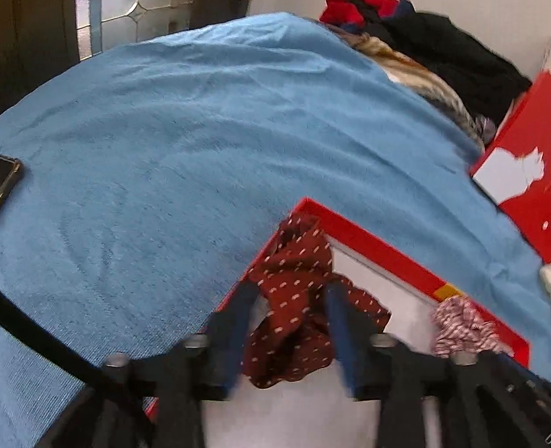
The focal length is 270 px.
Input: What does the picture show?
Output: A blurry black gripper is over a red-rimmed box holding a dark red patterned scrunchie and a pinkish one, on a blue cloth with more items at the back.
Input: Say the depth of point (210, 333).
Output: About 82 mm.
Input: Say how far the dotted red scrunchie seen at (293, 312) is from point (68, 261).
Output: About 147 mm.
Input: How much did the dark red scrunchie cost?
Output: Can't tell from the photo.
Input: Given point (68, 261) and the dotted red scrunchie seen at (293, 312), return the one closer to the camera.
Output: The dotted red scrunchie seen at (293, 312).
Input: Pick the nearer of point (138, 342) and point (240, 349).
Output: Point (240, 349).
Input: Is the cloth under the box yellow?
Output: No, the cloth is blue.
